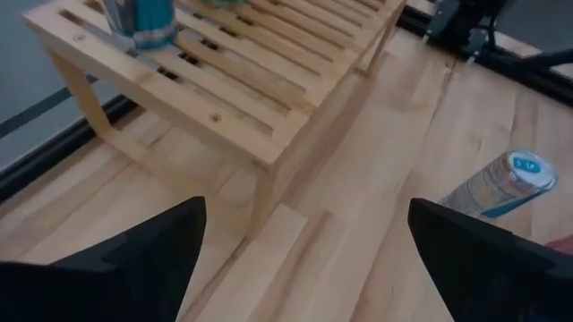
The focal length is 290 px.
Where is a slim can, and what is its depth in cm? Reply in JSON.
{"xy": [517, 177], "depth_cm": 28.3}
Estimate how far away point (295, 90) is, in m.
0.249
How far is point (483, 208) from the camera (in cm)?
32.7
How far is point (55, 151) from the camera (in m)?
0.343
